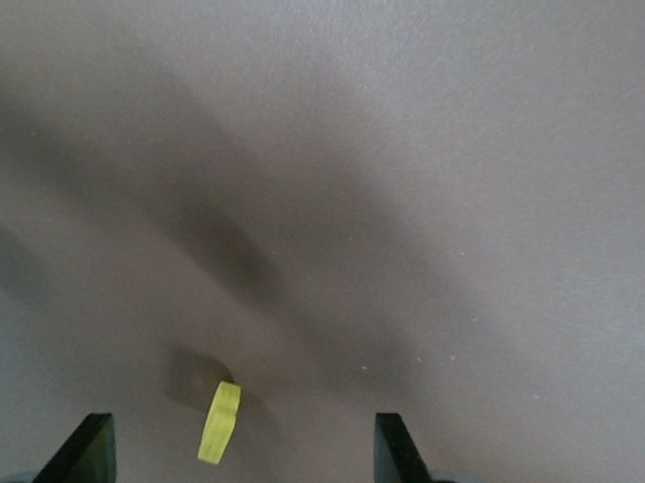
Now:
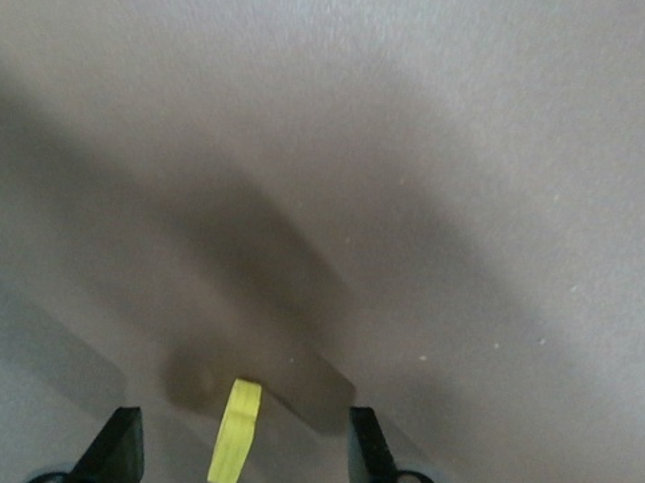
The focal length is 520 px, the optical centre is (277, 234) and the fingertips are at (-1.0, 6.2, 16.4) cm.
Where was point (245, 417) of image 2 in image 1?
[228, 410]
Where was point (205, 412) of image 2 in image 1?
[194, 405]
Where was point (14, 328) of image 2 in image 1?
[17, 323]
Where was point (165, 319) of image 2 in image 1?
[154, 318]
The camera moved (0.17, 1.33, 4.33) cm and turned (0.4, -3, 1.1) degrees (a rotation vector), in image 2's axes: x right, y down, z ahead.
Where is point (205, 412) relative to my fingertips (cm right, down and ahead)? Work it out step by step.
Same point in image 1: (194, 405)
Lens distortion: small
Corrected for the turn = (194, 405) rotated by (-0.4, 3, -1.1) degrees = (225, 409)
Shift in x = 225 − 205 = 20 px
Pixels from centre = 225 − 277 = -52 px
Depth = (focal length × move right − pixels from centre × move ahead) / shift = (520 × 0.17 − (-52) × 4.33) / 20 = (88.4 − (-225.16)) / 20 = 313.56 / 20 = 15.7 cm
Right of the camera = (x − centre x) × depth / focal length = (205 − 277) × 15.7 / 520 = -2.2 cm
Down from the camera = (y − centre y) × depth / focal length = (412 − 234) × 15.7 / 520 = 5.4 cm
Offset = (right, down, depth) − fingertips = (-2.2, 5.4, 15.7) − (-1.0, 6.2, 16.4) = (-1.2, -0.8, -0.7) cm
Is that point where the fingertips would close? yes
